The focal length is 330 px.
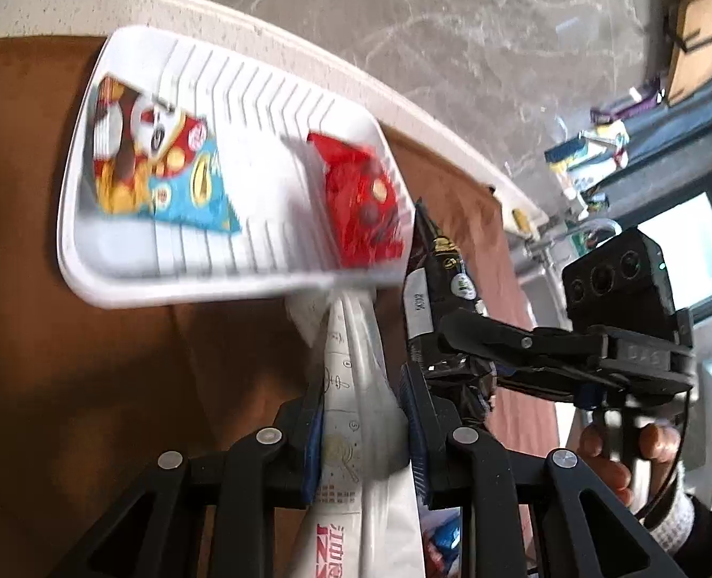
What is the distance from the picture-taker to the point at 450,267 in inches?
7.20

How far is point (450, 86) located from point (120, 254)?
43.5 centimetres

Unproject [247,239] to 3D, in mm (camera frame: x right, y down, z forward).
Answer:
(-74, -34, 217)

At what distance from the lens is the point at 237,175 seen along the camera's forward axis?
230 millimetres

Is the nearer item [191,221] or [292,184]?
[191,221]

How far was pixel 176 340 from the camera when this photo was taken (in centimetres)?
17.2

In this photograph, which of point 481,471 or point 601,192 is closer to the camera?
point 481,471

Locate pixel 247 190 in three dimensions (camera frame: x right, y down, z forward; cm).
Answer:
(-8.2, -7.4, 23.2)

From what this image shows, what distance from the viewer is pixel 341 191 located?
275mm

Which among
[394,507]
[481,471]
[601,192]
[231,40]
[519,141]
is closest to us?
[481,471]

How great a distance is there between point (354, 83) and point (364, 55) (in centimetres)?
3.7

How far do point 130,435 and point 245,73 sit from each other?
0.972ft

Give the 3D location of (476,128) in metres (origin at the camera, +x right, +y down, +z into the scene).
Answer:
(0.208, -0.284, 0.505)

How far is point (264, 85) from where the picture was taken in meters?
0.268

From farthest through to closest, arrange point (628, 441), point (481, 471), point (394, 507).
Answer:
point (628, 441)
point (394, 507)
point (481, 471)

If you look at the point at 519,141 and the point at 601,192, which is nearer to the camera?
the point at 519,141

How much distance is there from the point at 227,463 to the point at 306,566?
4.0 centimetres

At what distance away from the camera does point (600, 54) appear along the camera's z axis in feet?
1.044

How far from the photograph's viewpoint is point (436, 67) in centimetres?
33.9

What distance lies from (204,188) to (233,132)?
9.9cm

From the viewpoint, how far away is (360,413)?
0.309 feet

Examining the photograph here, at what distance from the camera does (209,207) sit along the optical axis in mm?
181

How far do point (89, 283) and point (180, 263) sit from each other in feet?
0.248
